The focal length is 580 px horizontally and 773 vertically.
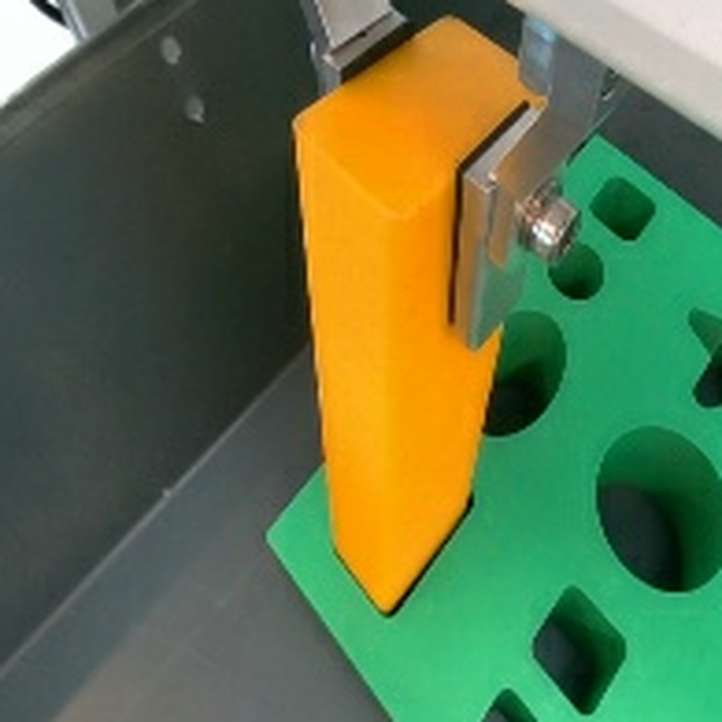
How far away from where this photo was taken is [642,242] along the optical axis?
0.904ft

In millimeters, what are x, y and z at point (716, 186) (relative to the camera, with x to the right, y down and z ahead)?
(203, -75, 318)

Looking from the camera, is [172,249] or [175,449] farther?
[175,449]

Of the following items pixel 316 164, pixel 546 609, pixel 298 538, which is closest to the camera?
pixel 316 164

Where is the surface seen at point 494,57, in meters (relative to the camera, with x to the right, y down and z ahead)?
(0.029, -0.049, 0.123)

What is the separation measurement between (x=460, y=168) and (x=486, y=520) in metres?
0.148

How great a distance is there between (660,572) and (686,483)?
3.7cm

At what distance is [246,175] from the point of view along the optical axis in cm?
27.4

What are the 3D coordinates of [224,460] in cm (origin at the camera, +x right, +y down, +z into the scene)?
(-7.2, 4.0, 30.9)

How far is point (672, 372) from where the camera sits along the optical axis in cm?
24.8

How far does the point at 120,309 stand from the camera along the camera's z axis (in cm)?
25.8

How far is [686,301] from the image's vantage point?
0.261m

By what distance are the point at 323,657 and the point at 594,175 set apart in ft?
0.738

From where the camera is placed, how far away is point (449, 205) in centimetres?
11.1

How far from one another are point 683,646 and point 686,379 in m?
0.087

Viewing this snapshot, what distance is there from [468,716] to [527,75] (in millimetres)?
168

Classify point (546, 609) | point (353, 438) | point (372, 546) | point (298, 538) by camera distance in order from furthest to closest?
point (298, 538) > point (546, 609) > point (372, 546) > point (353, 438)

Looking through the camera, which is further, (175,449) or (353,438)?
(175,449)

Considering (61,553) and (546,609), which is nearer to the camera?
(546,609)

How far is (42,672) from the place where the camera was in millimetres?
277

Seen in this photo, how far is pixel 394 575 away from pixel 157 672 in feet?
0.450

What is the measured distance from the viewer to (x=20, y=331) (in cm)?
23.5

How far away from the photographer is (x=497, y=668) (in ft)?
0.691
